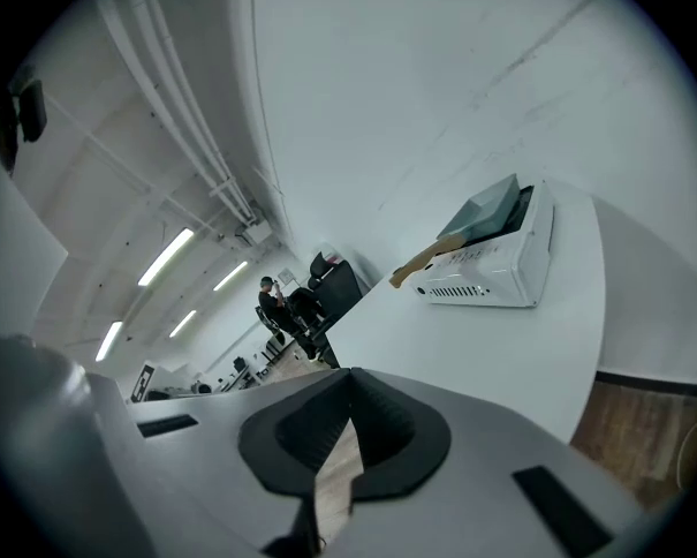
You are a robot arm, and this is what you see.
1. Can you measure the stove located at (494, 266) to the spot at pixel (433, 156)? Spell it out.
forty-four centimetres
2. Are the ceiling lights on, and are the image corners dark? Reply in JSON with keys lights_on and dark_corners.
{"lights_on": true, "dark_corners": true}
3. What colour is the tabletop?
The tabletop is white.
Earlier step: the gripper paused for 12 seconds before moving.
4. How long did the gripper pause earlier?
The gripper paused for 12 seconds.
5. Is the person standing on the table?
No, they aren't.
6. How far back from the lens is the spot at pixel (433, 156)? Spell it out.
forty-four centimetres
